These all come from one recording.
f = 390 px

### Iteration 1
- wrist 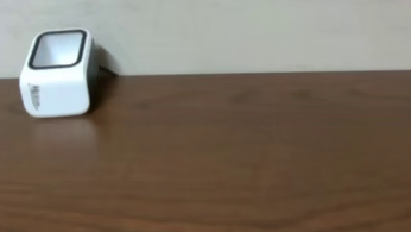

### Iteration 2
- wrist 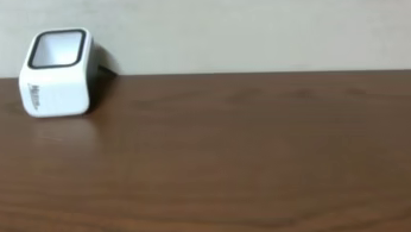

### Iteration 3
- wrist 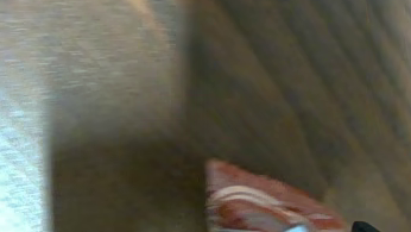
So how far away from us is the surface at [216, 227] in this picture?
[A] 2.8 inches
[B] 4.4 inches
B
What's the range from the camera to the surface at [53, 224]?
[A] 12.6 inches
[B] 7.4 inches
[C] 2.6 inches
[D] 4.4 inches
D
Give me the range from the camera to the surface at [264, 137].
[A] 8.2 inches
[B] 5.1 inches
B
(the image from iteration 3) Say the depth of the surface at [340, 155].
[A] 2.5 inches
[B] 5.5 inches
B
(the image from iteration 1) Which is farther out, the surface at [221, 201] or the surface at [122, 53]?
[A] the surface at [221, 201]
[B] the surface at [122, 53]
B
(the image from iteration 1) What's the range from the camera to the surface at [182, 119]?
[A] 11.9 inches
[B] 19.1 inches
B
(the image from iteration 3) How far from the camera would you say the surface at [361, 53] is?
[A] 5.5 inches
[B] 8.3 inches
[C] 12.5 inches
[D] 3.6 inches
A
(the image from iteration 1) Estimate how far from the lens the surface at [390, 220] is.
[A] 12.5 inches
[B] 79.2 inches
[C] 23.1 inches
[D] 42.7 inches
A
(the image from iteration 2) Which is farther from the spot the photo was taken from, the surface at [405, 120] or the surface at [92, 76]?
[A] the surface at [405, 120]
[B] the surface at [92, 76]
B
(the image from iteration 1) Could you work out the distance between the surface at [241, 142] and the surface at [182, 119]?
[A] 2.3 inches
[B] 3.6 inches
B
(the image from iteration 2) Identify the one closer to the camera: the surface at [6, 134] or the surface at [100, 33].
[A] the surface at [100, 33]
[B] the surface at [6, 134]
B
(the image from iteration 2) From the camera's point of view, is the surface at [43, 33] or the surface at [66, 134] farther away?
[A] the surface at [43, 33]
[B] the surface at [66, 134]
A
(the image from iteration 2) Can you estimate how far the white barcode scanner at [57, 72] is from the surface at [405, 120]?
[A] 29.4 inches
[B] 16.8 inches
B
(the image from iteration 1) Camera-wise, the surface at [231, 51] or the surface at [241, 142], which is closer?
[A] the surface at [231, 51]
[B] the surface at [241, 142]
B
